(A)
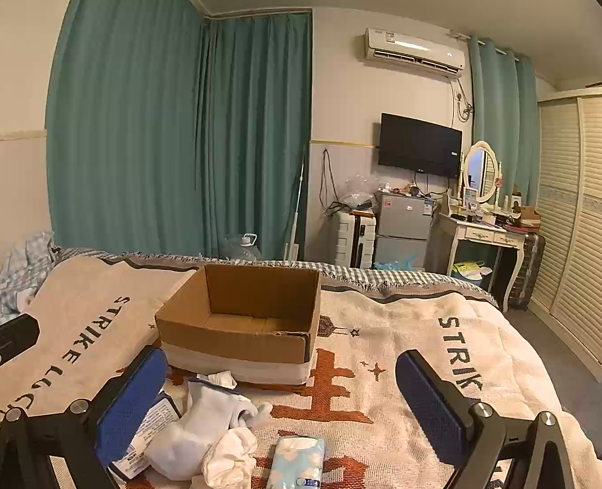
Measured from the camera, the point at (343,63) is 1.93 m away.
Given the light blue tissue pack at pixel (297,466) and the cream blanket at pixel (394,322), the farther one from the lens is the cream blanket.
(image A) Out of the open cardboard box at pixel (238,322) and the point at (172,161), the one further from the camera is the point at (172,161).
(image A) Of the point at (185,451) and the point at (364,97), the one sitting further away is the point at (364,97).
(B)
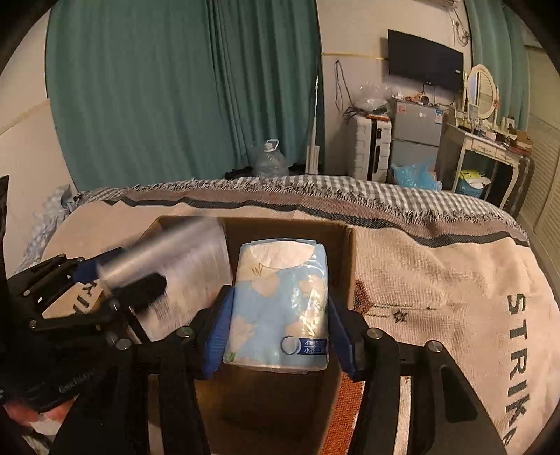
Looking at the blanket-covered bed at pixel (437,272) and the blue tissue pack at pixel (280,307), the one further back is the blanket-covered bed.
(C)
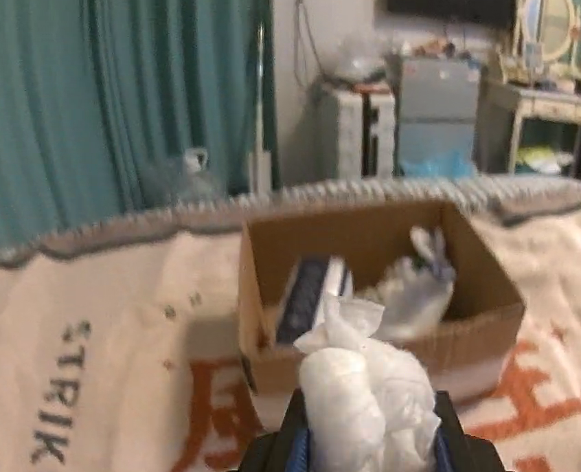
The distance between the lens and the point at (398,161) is 1.88 m.
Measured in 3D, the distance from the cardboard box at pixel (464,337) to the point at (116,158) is 2.18 m.
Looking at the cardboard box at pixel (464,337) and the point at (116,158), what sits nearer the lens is the cardboard box at pixel (464,337).
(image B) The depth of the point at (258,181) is 0.46 m.
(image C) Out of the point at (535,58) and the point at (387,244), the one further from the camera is the point at (535,58).
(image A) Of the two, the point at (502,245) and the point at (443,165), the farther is the point at (443,165).
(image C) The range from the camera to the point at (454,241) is 0.41 m.
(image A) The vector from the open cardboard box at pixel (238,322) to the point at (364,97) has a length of 2.12 m.
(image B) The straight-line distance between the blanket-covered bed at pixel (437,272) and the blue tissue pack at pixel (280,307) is 0.26 m.
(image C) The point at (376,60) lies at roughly 1.78 m from the camera.
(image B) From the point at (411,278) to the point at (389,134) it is 1.39 m.
